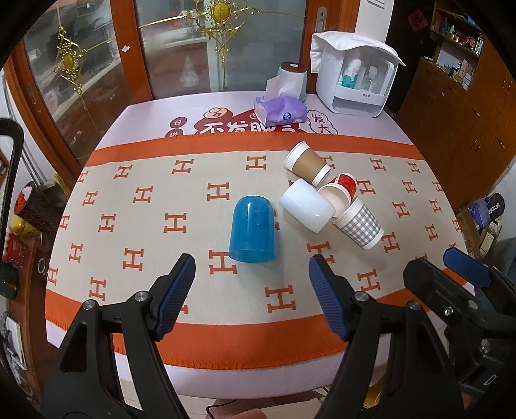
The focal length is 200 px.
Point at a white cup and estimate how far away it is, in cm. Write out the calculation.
Position in the image: (306, 209)
Opposite edges: (288, 188), (327, 222)
Size in the image = sqrt((327 - 288)^2 + (222 - 188)^2) = 52 px
Physical size ≈ 9.4 cm
Distance from the camera = focal length * physical size / size in the image = 200 * 9.4 / 52 = 36.2 cm
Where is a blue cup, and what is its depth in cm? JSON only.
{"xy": [252, 231], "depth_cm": 31.0}
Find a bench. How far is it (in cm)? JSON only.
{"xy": [129, 180], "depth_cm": 42.8}
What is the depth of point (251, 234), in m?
0.31
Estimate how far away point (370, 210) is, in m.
0.41
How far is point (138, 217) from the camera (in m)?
0.38
